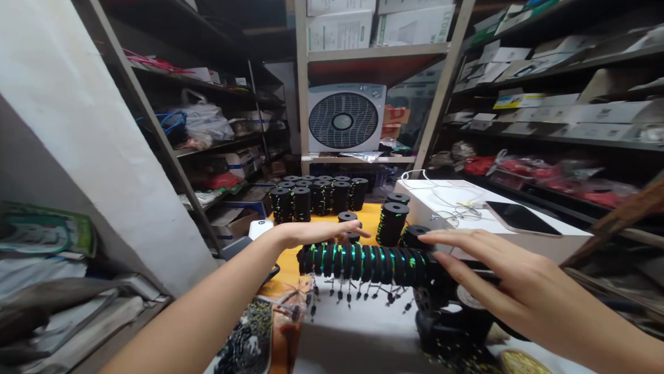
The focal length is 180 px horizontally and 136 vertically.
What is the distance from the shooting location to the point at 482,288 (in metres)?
0.173

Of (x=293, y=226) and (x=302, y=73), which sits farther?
(x=302, y=73)

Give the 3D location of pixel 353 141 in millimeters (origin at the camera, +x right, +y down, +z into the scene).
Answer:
(87, -254, 770)

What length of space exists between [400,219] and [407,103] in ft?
10.173

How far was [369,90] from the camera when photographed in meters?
0.686

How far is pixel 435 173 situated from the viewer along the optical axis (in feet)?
6.568

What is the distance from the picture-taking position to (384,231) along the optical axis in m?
0.478

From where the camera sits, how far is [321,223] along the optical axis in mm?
259

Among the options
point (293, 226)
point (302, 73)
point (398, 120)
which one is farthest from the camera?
point (398, 120)

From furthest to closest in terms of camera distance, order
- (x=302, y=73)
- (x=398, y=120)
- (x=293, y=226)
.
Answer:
1. (x=398, y=120)
2. (x=302, y=73)
3. (x=293, y=226)

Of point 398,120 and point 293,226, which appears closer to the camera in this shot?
point 293,226

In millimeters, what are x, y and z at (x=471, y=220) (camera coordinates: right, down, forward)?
(299, 95, 439)

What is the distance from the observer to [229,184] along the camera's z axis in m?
1.159

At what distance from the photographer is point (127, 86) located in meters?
0.505

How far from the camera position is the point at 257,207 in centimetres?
131.7

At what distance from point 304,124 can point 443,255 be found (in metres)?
0.635

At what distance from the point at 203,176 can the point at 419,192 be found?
3.926 feet

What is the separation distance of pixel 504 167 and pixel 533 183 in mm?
193

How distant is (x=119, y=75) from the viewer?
0.480 m

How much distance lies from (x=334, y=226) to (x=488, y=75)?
1.881 m

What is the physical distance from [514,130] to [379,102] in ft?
3.721

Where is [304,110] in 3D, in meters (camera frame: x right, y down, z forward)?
(-0.098, -0.355, 0.616)
